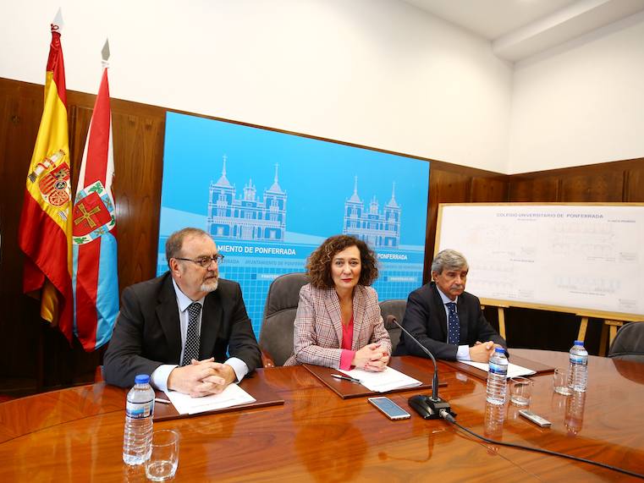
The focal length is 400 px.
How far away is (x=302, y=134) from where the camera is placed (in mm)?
3635

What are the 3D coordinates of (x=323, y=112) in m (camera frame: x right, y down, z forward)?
(0.01, -1.21, 3.76)

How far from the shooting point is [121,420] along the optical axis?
111 centimetres

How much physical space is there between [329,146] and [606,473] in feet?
10.3

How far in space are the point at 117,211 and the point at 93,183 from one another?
43 cm

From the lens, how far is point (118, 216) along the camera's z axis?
9.52ft

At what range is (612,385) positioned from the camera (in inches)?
69.8

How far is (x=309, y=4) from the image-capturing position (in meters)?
3.62

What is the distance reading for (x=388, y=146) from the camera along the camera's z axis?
4155 mm

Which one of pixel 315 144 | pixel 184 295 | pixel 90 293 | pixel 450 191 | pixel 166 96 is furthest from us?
pixel 450 191

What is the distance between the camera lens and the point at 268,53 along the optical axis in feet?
11.4

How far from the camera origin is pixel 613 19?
4101mm

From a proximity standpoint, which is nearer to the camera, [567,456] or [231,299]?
[567,456]

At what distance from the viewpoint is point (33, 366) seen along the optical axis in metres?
2.69

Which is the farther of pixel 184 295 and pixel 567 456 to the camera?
pixel 184 295

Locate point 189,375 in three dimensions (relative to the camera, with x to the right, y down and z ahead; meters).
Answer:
(-0.43, 0.44, 1.30)

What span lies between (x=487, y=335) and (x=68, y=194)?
2673mm

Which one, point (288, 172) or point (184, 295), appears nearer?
point (184, 295)

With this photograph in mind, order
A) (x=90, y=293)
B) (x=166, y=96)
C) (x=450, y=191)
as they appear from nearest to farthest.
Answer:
(x=90, y=293), (x=166, y=96), (x=450, y=191)

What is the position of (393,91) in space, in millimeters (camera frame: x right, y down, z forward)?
(733, -1549, 4148)

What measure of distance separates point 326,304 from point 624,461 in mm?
1253

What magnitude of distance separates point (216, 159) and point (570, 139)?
376cm

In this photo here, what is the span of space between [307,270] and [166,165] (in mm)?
1584
